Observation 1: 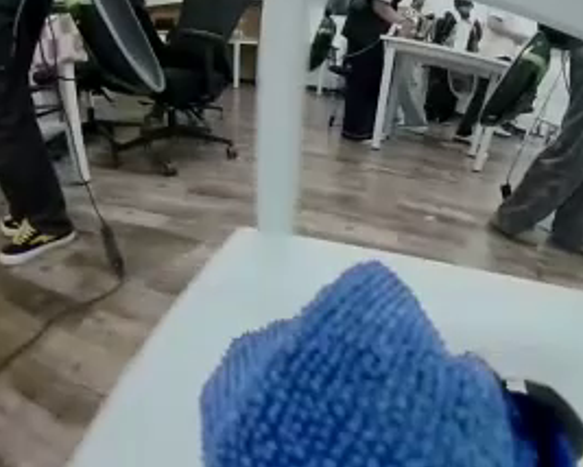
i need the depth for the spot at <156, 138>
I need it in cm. Somewhere near 194.6 centimetres.
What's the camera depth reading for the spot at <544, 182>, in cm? About 106.3 centimetres.
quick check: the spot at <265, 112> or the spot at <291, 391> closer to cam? Should be the spot at <291, 391>.
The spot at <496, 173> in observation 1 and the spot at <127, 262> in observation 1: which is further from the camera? The spot at <496, 173> in observation 1 is more distant.
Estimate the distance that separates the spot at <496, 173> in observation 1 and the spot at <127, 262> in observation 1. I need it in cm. About 237.4 centimetres, straight-line.
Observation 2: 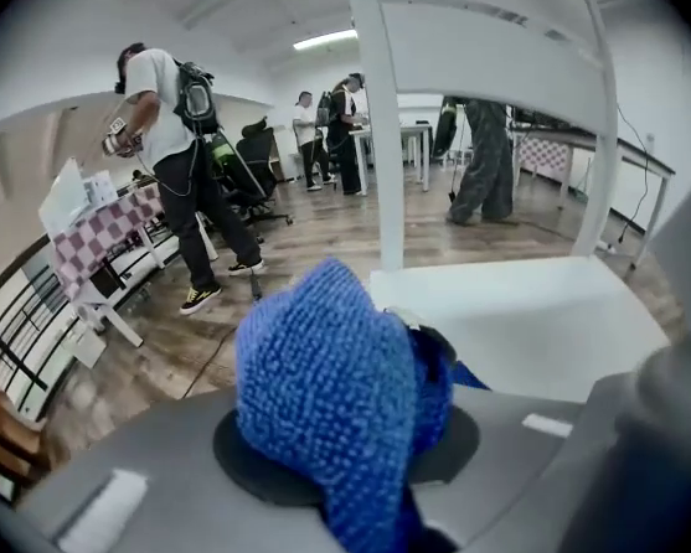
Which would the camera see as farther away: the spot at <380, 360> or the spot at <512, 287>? The spot at <512, 287> is farther.
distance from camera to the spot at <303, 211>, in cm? I'd say 208.0 centimetres.
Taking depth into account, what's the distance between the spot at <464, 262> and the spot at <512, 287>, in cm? About 86.4 centimetres, straight-line.
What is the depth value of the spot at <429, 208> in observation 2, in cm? The spot at <429, 208> in observation 2 sits about 157.9 centimetres away.
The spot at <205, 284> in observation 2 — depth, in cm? 94.3 centimetres or so.
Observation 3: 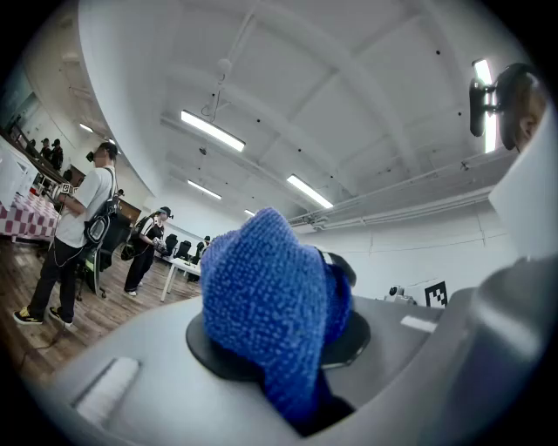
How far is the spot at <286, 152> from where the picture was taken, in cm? 290.5 centimetres from the camera.
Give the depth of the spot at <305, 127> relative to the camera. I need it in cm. It's roughly 225.5 centimetres from the lens.
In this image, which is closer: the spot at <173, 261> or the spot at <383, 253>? The spot at <173, 261> is the nearer one.
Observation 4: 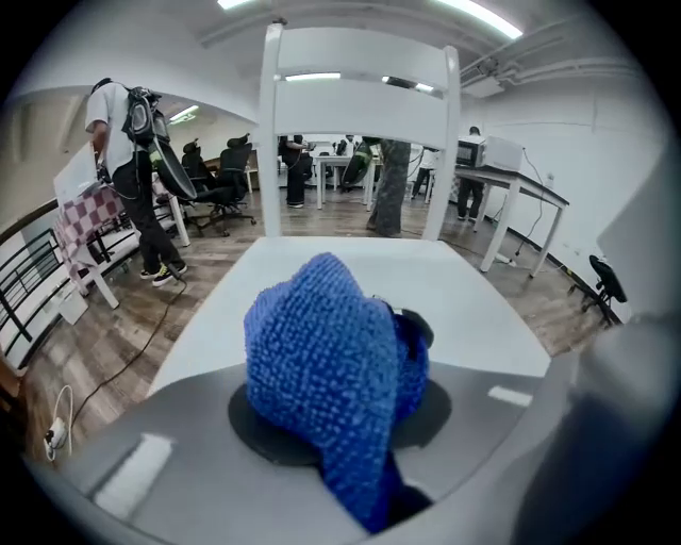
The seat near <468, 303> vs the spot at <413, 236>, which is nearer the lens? It looks like the seat near <468, 303> is nearer.
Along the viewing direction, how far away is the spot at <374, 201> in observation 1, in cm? About 147.8 centimetres from the camera.
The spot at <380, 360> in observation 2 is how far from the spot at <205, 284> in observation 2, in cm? My estimate is 121.0 centimetres.
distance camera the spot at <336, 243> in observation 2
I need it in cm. 128.5 centimetres or so.
